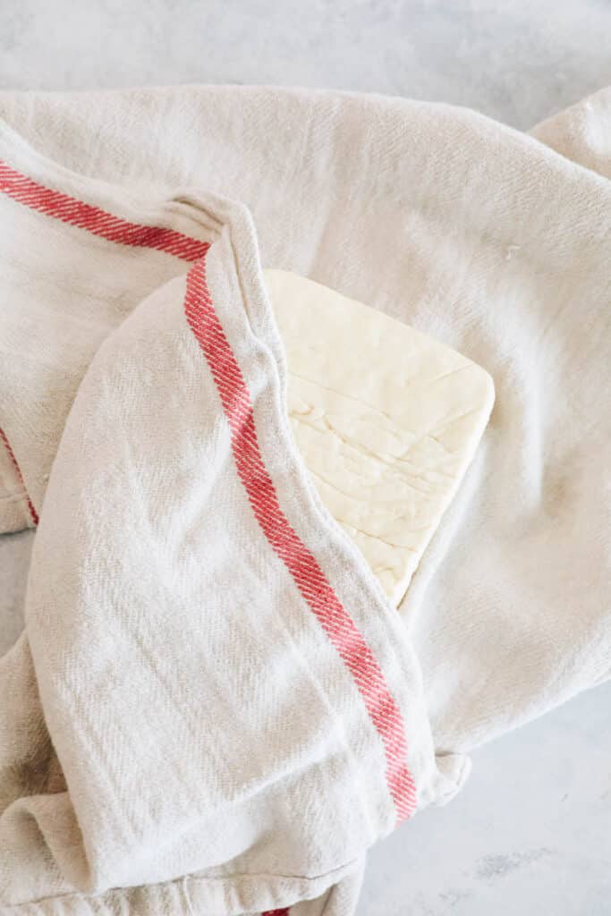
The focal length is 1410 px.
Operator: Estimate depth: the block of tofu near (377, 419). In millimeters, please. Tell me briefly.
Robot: I'd say 434 millimeters.
